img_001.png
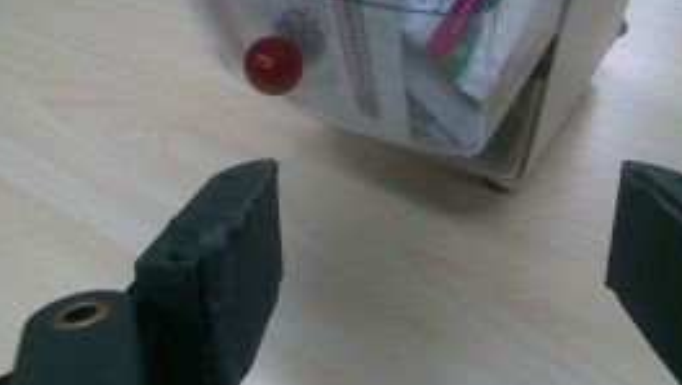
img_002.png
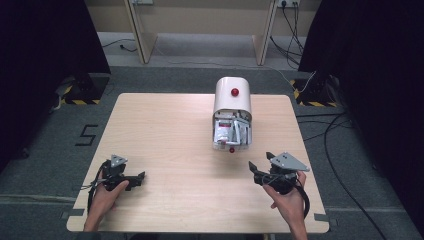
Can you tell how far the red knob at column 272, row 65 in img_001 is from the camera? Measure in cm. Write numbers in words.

sixteen centimetres

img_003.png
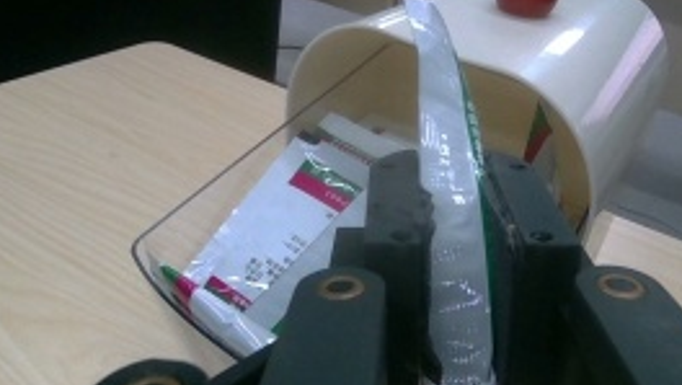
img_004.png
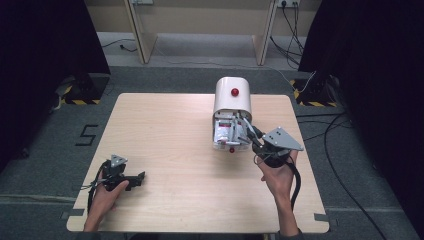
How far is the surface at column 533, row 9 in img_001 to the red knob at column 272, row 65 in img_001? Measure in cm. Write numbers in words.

eight centimetres

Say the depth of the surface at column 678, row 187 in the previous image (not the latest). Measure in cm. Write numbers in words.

one hundred sixty-two centimetres

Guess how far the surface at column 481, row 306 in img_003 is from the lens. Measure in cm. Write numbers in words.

eight centimetres

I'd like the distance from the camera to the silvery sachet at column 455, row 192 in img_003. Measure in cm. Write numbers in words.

nine centimetres

